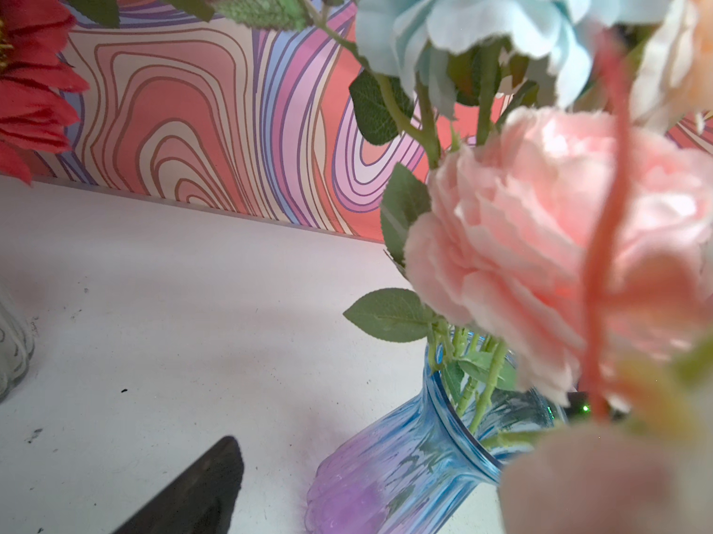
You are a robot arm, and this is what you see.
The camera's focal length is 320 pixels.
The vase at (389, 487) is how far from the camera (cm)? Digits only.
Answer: 21.3
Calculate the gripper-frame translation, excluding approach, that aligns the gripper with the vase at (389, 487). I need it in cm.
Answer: 0.1 left, 12.7 down
